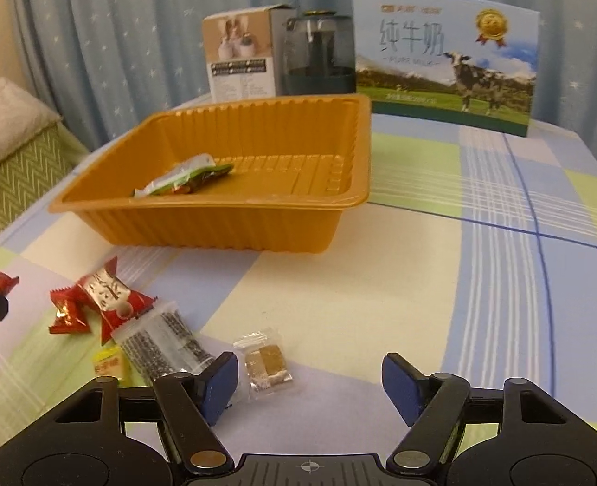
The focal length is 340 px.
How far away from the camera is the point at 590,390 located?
138mm

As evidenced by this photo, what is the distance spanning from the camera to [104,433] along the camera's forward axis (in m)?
0.06

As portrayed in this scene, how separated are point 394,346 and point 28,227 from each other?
18.14 inches

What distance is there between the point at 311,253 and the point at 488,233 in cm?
15.1

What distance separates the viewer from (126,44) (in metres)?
0.89

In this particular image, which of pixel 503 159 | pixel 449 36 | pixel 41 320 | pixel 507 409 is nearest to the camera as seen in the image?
pixel 507 409

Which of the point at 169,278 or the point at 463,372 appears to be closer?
the point at 463,372

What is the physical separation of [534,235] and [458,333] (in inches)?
5.52

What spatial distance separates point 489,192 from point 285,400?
27.8 centimetres

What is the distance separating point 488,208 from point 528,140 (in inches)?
9.63

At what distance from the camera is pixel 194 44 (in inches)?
31.33

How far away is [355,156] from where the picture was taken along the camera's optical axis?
0.24 m

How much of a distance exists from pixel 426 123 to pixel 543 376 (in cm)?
40.6

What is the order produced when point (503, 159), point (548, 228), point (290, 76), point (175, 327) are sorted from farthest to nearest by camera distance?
point (290, 76), point (503, 159), point (548, 228), point (175, 327)

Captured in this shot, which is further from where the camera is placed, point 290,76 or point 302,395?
point 290,76

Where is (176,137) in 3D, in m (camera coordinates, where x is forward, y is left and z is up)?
(0.404, 0.153, 0.134)

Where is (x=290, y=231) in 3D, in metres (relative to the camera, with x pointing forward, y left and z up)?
(0.240, 0.006, 0.008)

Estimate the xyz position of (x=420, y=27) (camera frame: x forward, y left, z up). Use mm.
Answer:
(405, -169, 313)

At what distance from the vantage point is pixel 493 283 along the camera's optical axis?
0.22m

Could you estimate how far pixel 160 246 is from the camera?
288 mm

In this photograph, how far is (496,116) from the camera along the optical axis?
43.4 cm

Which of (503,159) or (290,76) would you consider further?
(290,76)

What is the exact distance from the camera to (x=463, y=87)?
1.422 ft
